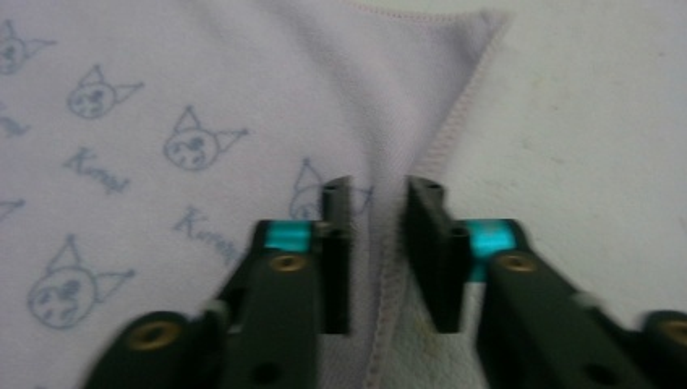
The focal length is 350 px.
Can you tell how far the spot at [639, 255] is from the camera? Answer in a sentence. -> The camera is 105 millimeters from the spot at [639, 255].
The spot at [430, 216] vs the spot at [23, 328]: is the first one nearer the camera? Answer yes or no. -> Yes.
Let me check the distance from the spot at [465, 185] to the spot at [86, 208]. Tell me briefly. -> About 131 millimeters apart.
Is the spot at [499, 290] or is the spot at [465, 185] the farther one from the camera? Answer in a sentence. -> The spot at [465, 185] sits farther back.
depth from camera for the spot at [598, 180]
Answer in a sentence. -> It's about 117 millimeters away.
